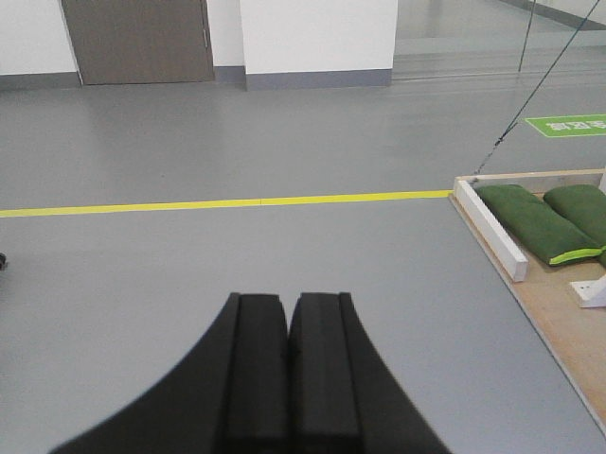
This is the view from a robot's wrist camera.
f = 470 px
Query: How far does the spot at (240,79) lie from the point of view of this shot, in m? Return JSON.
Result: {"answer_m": 3.28}
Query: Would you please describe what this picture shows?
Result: A black gripper is held over a smooth grey floor crossed by a yellow line, with dark green, cushion-like items in a wooden-looking tray on the right and a white wall in the background.
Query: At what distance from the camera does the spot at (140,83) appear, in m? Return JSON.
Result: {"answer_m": 3.29}
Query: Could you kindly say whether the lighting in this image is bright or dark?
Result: Bright and fairly even.
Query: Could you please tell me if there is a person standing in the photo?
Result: No, nobody is visible.
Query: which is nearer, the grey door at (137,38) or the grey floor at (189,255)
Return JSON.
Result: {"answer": "grey floor"}
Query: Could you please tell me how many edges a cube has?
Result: 12 edges
